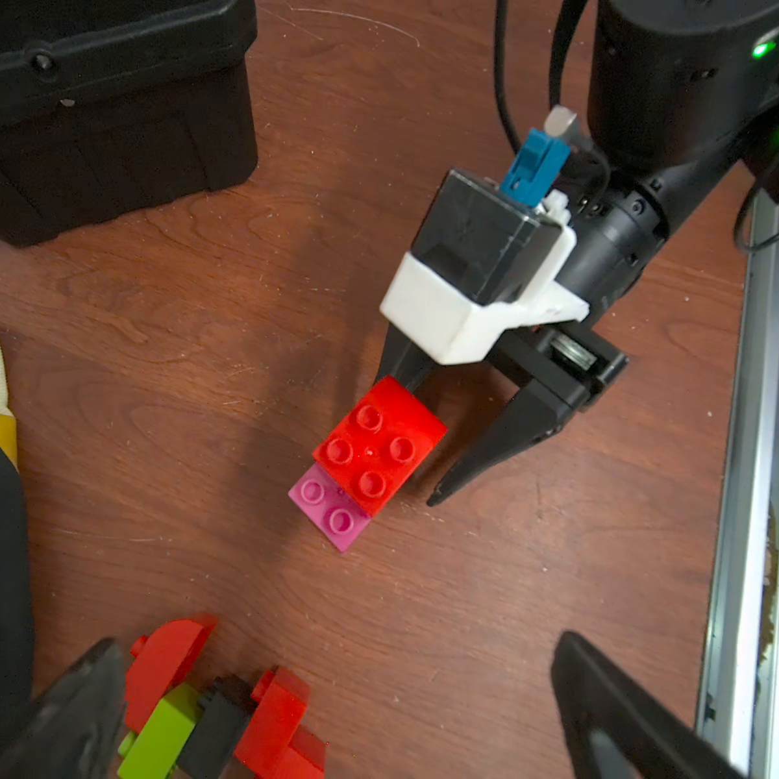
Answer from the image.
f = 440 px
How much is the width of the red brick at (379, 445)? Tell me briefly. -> The breadth of the red brick at (379, 445) is about 5 centimetres.
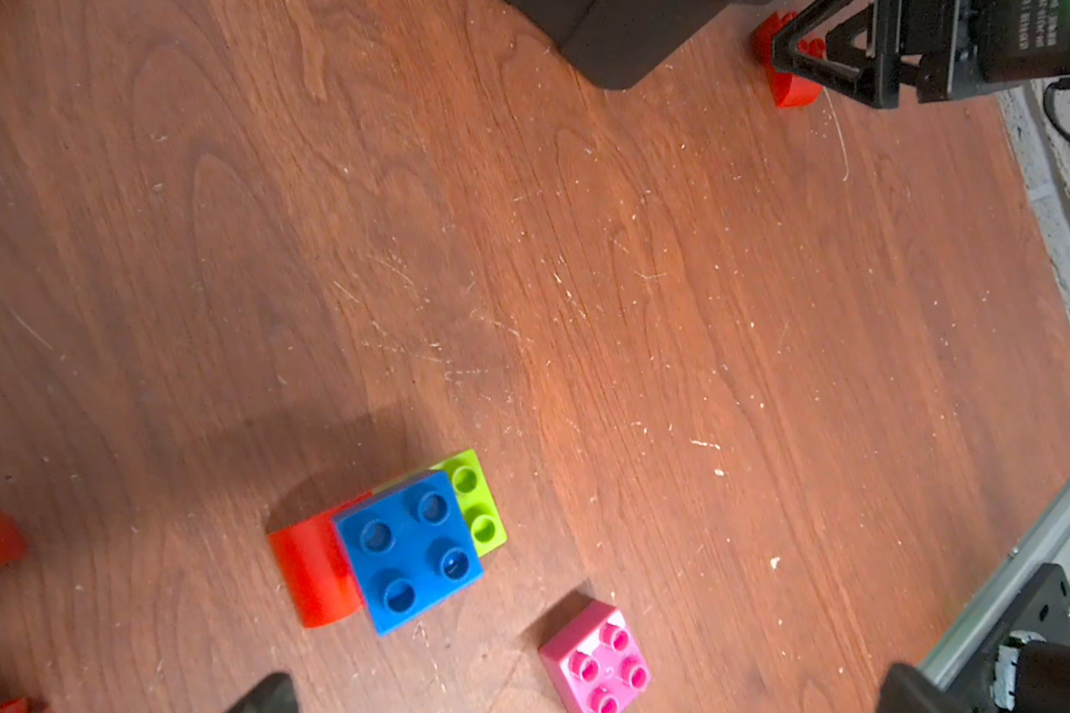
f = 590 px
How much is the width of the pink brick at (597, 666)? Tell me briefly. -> The breadth of the pink brick at (597, 666) is about 4 centimetres.
